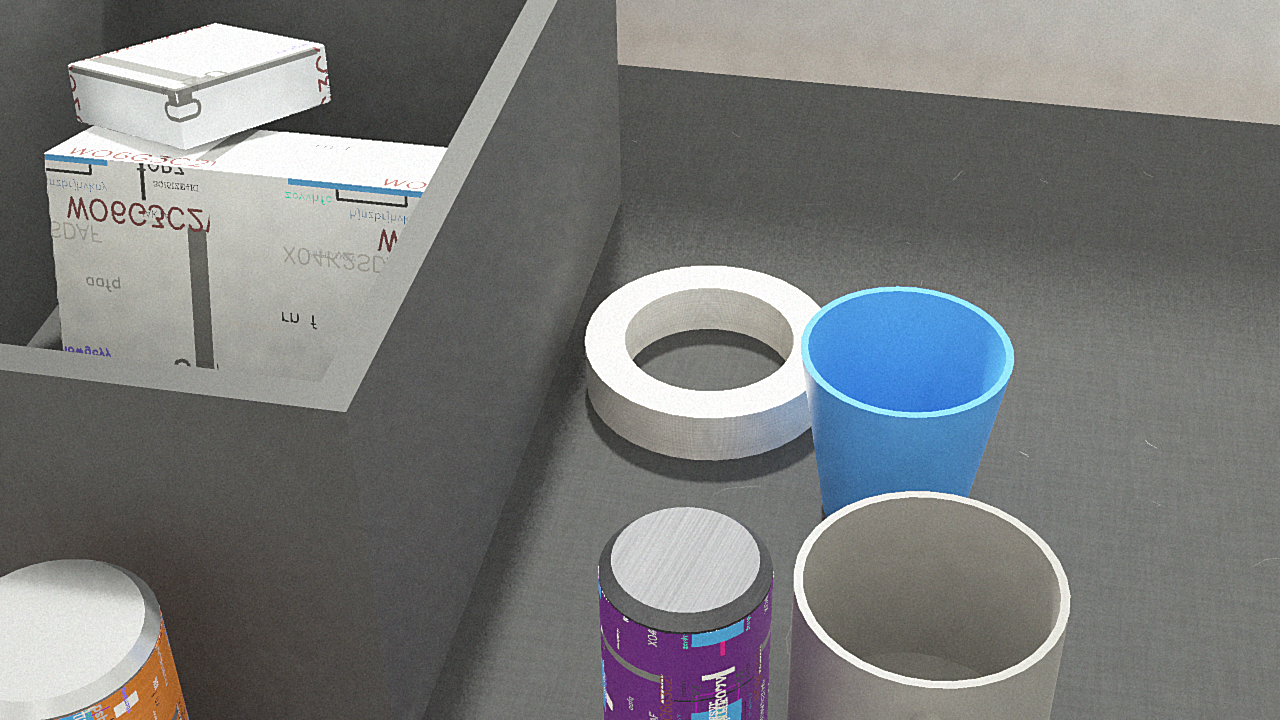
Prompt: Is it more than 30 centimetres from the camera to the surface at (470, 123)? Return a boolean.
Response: true

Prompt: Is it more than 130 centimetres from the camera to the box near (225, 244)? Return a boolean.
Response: false

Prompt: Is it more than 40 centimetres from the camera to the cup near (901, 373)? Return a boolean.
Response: true

